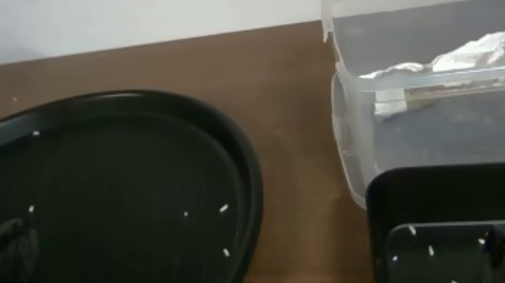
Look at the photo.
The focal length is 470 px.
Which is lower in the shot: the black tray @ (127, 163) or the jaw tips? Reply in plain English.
The jaw tips are lower in the shot.
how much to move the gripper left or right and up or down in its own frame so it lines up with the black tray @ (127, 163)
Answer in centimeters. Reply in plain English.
It's 11.5 cm left and 16.9 cm down in the gripper's frame.
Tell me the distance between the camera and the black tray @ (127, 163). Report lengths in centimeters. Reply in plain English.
Its depth is about 41.0 cm.
